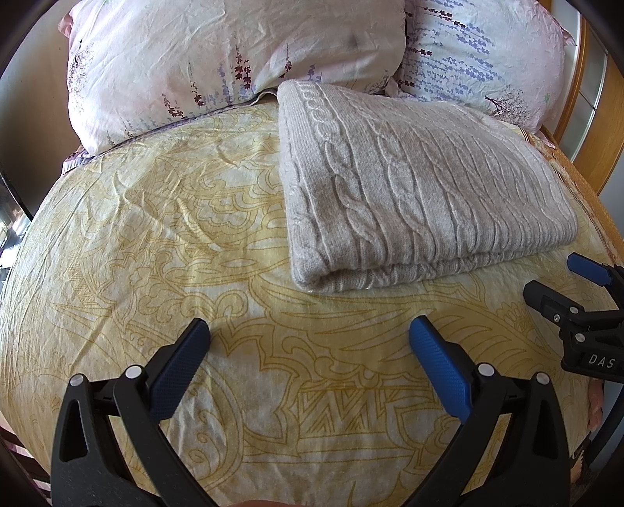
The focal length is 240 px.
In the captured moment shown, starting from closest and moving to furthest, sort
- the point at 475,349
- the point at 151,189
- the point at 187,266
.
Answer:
1. the point at 475,349
2. the point at 187,266
3. the point at 151,189

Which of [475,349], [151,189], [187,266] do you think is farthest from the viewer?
[151,189]

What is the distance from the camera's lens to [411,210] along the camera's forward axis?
112 millimetres

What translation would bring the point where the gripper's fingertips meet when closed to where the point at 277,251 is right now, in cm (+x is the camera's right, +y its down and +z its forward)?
(-1.9, -3.7, 0.8)

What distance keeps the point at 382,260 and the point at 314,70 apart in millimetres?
279

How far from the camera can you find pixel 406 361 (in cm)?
10.1

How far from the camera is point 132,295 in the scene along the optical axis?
0.393 ft

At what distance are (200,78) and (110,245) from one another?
21.7cm

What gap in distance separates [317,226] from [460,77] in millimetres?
398

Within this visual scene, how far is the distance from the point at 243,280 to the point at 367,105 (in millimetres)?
144

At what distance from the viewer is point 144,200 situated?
0.171 metres

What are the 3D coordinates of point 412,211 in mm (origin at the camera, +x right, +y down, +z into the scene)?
(51, -22, 111)

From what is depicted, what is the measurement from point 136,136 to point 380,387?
0.406m

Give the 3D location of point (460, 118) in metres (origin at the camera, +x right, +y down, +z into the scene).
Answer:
(0.147, -0.133, 0.173)

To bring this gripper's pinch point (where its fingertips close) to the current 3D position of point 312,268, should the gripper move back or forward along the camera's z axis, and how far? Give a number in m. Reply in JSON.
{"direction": "back", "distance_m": 0.027}

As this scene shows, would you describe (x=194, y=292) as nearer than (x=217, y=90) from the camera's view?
Yes

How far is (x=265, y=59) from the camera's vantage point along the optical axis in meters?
0.214

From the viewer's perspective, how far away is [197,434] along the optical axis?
7.9cm

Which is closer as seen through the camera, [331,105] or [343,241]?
[343,241]

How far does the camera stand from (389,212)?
0.366 ft

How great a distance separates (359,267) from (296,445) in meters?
0.086

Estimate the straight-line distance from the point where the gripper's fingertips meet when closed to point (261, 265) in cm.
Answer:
4.0

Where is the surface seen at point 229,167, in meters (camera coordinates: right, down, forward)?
(-0.073, -0.078, 0.195)

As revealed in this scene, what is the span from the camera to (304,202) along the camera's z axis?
113 mm

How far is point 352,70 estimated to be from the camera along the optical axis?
9.75 inches

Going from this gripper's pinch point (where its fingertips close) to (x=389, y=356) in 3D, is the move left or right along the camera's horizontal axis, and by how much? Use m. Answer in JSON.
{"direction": "right", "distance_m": 0.038}

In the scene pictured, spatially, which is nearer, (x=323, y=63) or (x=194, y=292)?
(x=194, y=292)
